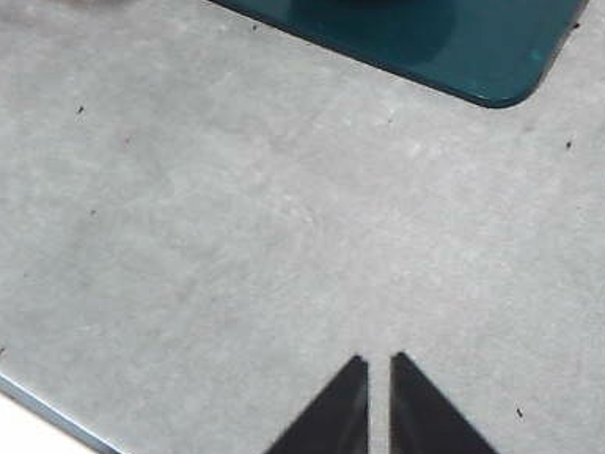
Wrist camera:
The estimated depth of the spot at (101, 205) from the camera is forty-three centimetres.
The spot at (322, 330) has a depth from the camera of thirty-seven centimetres.
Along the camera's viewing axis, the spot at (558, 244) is thirty-six centimetres out.
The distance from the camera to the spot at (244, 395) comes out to thirty-six centimetres.
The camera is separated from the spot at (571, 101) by thirty-nine centimetres.
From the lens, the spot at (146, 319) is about thirty-nine centimetres away.
